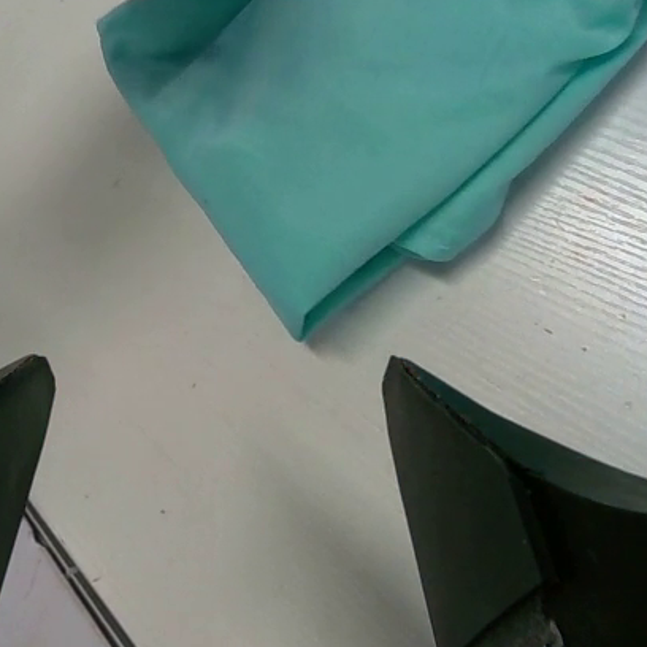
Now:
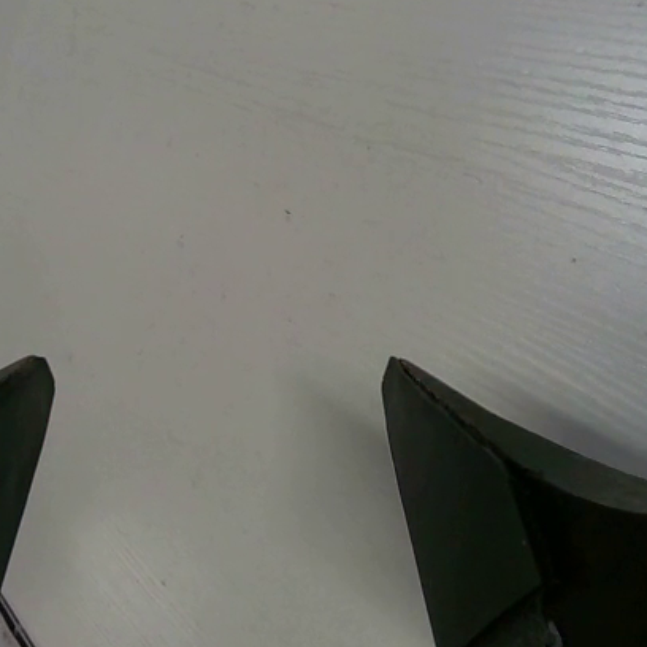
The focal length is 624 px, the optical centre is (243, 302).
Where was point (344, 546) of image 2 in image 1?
[412, 310]
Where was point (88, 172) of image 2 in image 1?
hidden
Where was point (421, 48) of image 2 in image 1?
out of view
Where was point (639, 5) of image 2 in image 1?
out of view
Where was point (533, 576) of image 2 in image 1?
on the gripper
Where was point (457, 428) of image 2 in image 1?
on the gripper
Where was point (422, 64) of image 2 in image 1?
out of view
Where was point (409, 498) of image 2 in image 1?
on the gripper
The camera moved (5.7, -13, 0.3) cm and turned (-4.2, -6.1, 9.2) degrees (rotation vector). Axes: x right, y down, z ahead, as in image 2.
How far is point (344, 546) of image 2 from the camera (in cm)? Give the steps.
In image 1: (412, 310)
Lens distortion: small
Corrected for the turn = (412, 310) rotated by (4.2, 6.1, -9.2) degrees = (481, 230)
Shift in y = 230 - 546 = -316 px
Pixels from centre = 230 - 302 = -72 px
Depth = (focal length * move down - pixels from centre * move ahead) / shift = (624 * (-13) - (-72) * 0.3) / (-316) = (-8112 - (-21.6)) / (-316) = -8090.4 / (-316) = 25.6 cm
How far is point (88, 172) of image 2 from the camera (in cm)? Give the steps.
In image 1: hidden, so can't triangulate
Estimated depth ≈ 37.5 cm
